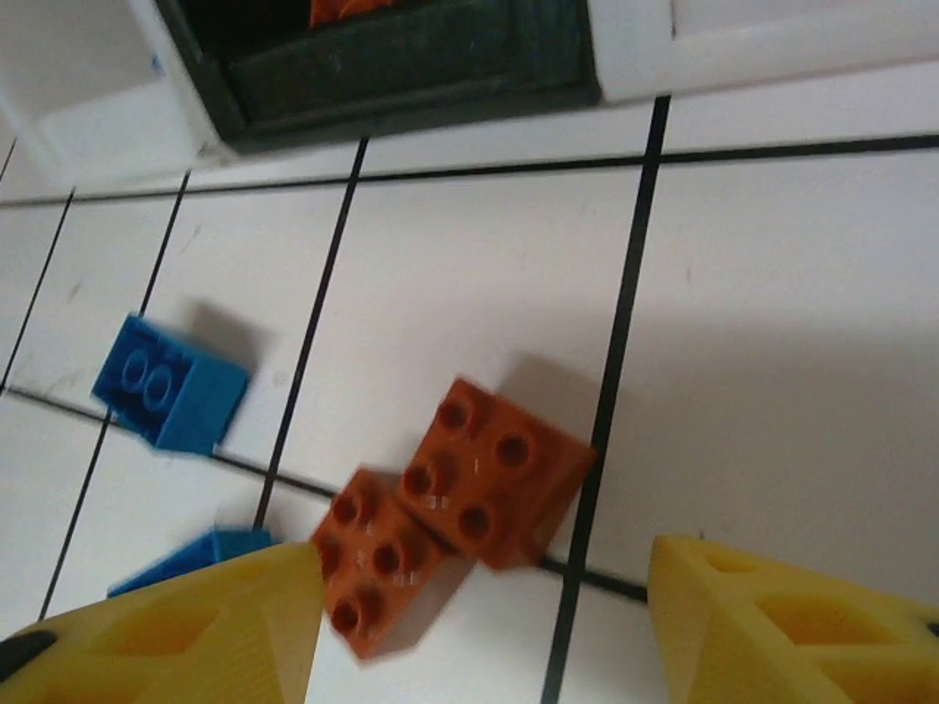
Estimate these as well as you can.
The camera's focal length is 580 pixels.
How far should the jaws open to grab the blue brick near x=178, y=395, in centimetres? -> 3.2
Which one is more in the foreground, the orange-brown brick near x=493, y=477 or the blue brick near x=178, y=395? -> orange-brown brick
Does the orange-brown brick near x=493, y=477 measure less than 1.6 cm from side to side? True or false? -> False.
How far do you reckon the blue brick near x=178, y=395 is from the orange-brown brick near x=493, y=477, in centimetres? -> 11.5
